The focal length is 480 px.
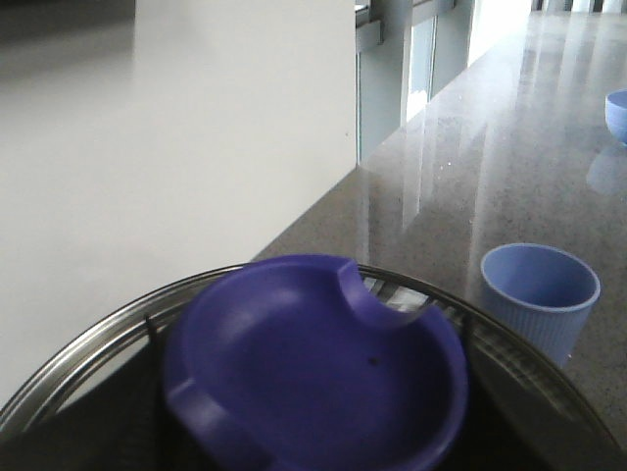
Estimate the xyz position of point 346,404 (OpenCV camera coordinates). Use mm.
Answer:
(7, 40, 102)

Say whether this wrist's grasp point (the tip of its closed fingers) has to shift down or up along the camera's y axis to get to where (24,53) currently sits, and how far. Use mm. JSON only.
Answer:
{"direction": "up", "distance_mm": 136}

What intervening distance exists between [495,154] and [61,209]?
68.4cm

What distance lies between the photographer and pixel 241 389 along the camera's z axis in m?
0.103

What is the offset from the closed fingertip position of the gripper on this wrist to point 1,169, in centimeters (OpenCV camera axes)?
(-19.9, -6.3, 19.5)

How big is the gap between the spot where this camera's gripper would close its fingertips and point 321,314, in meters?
0.009

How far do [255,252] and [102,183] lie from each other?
0.244m

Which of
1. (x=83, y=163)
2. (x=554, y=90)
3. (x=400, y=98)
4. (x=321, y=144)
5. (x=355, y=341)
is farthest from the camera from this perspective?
(x=400, y=98)

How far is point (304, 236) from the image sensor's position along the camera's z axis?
0.617m

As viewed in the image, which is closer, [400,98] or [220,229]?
[220,229]

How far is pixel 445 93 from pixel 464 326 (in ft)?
3.395

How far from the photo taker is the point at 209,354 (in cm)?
10.5

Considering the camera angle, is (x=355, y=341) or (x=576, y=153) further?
(x=576, y=153)

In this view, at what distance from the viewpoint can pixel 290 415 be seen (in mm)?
100

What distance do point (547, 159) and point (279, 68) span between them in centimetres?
48.8

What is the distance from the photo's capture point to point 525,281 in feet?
1.315

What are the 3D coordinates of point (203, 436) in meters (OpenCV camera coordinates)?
(-0.020, 0.039, 0.086)

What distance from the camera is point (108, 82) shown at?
1.198 feet

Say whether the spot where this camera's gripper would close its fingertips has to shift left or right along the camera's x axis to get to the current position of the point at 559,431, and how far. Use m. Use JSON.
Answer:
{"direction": "right", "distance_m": 0.041}

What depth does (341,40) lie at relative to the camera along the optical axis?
666 millimetres

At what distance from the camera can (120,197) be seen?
0.396 metres

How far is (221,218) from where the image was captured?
518 millimetres

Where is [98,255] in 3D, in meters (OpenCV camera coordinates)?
(-0.172, 0.032, 0.389)

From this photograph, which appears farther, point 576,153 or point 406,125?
point 406,125

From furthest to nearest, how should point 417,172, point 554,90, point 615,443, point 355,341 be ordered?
point 554,90 > point 417,172 > point 355,341 > point 615,443

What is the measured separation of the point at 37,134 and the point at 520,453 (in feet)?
1.116

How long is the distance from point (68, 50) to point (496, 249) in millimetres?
354
